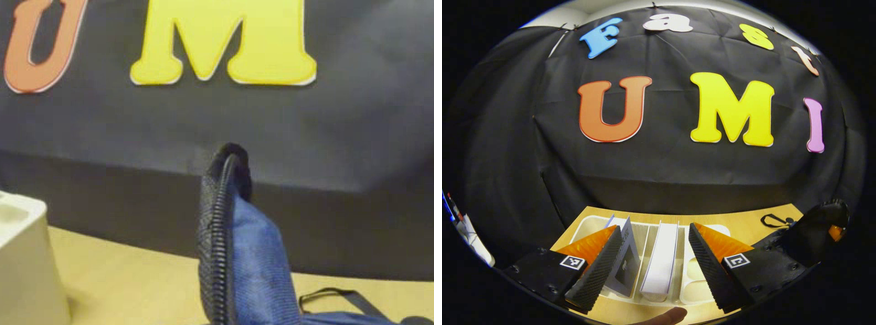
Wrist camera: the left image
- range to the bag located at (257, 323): 92 millimeters
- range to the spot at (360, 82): 488 millimeters
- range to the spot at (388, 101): 471 millimeters
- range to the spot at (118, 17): 664 millimeters
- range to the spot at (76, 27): 705 millimeters
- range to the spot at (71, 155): 724 millimeters
